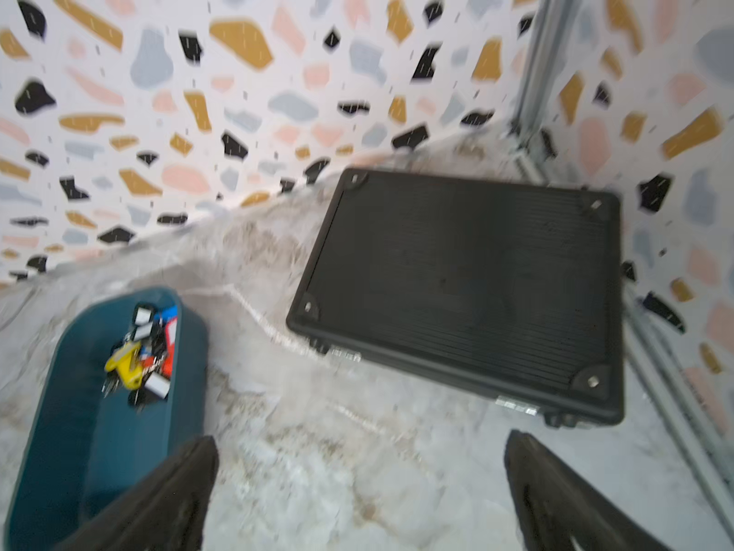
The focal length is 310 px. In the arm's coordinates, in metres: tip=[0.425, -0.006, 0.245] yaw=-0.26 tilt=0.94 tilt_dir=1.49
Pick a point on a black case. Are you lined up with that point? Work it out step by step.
Black case: at (462, 278)
Spot straight below the gripper: (419, 441)
Error right in the picture ≈ 0.053 m
Error up in the picture ≈ 0.130 m
Picture right, in the arm's axes = (cos(yaw), sin(yaw)) = (cos(-0.26), sin(-0.26)) = (0.966, -0.257)
Picture up, in the arm's axes = (-sin(yaw), cos(yaw)) = (0.257, 0.966)
Move = error right × picture right + error up × picture up = 0.053 × (0.966, -0.257) + 0.130 × (0.257, 0.966) = (0.085, 0.112) m
New position = tip + move = (0.425, -0.006) + (0.085, 0.112) = (0.510, 0.106) m
Distance to move = √(0.085² + 0.112²) = 0.141 m
Lined up (within 0.02 m)? 0.141 ≥ 0.02, so no
